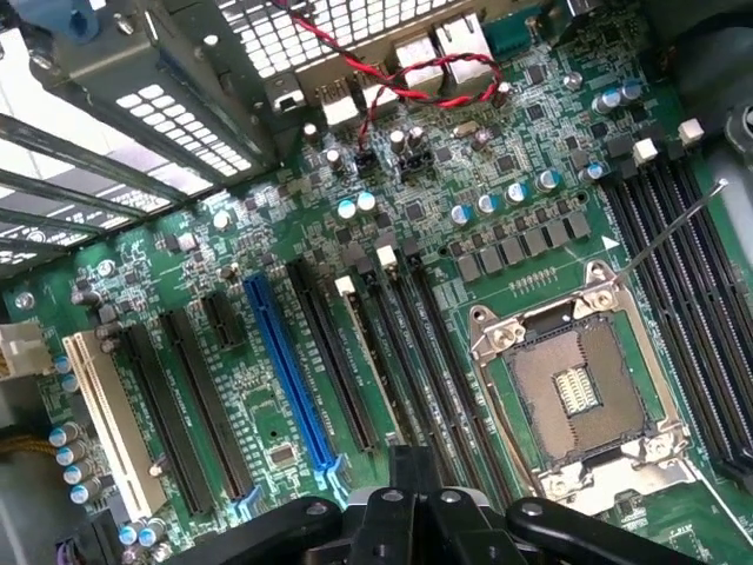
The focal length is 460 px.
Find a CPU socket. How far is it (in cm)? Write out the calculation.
Position in the image: (577, 396)
Endpoints: (496, 426), (660, 365)
Apparent size = sqrt((660 - 496)^2 + (426 - 365)^2) = 175 px
Physical size: about 7.9 cm
Distance from the camera = focal length * physical size / apparent size = 460 * 7.9 / 175 = 20.8 cm
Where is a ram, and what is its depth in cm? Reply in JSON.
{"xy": [368, 352], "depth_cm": 20.7}
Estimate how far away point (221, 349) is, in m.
0.203
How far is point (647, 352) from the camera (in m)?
0.206
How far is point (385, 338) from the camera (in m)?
0.206
